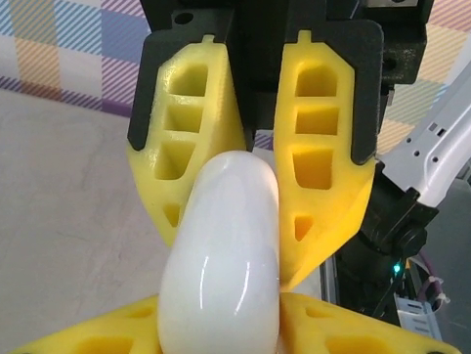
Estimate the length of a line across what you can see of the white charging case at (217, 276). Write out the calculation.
Physical size ~ 2.1 cm
Edge pixels: (162, 276), (278, 276)
Size in the image = 278 - 162 = 116 px
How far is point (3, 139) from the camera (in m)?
0.596
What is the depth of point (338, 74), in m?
0.097
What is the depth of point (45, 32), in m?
0.722
